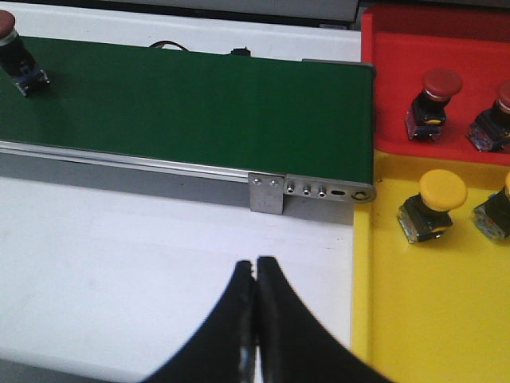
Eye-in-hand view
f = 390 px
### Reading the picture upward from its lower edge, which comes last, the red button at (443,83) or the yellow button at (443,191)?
The red button.

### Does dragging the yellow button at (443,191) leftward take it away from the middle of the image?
No.

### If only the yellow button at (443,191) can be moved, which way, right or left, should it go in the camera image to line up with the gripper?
Left.

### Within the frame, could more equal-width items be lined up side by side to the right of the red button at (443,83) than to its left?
No.

